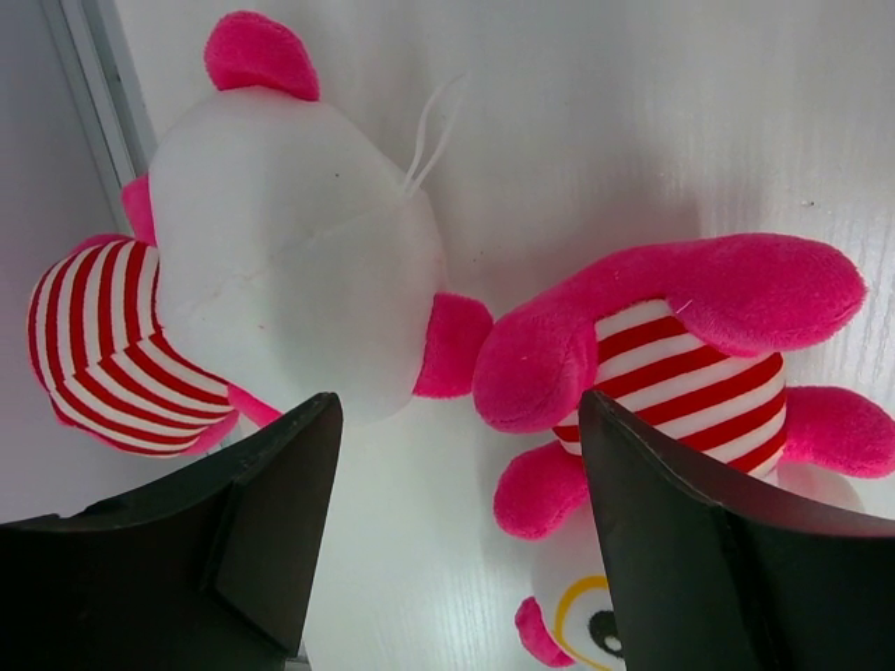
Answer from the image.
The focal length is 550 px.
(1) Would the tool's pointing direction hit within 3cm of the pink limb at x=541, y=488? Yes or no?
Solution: no
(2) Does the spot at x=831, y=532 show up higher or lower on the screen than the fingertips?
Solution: lower
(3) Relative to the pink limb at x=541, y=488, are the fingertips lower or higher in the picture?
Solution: higher
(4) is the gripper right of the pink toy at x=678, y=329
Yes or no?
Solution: no
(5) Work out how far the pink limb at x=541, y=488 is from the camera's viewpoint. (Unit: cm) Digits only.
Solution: 19.4
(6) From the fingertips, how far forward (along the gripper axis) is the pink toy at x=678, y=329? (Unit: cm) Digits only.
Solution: 3.1
